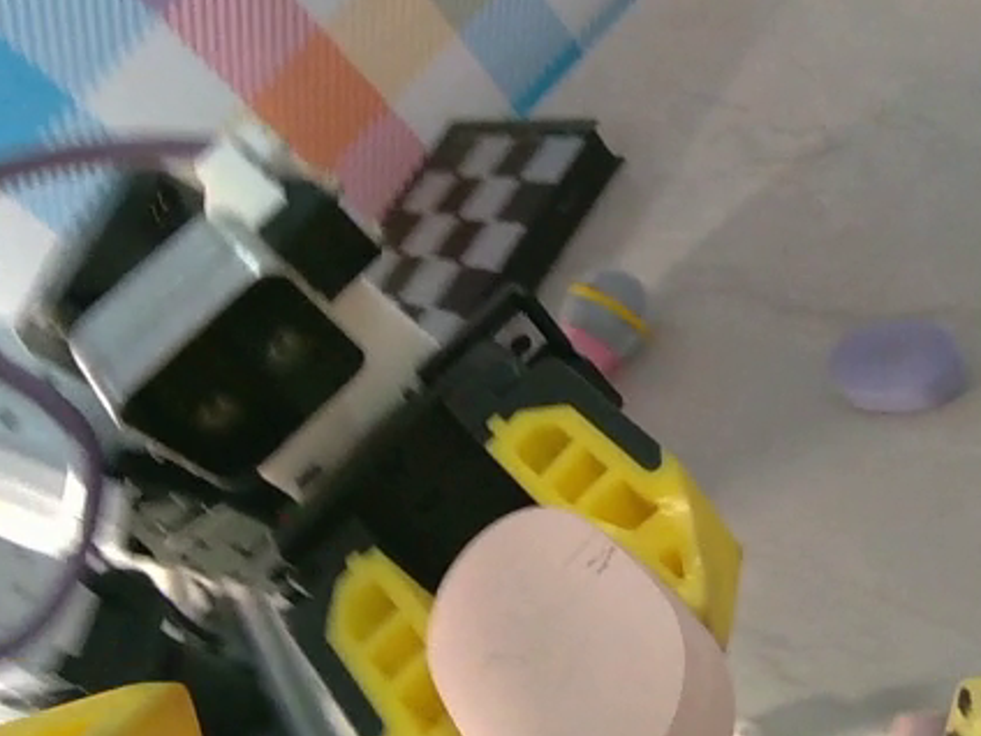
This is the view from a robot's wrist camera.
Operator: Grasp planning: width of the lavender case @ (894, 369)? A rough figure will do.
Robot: Approx. 6 centimeters
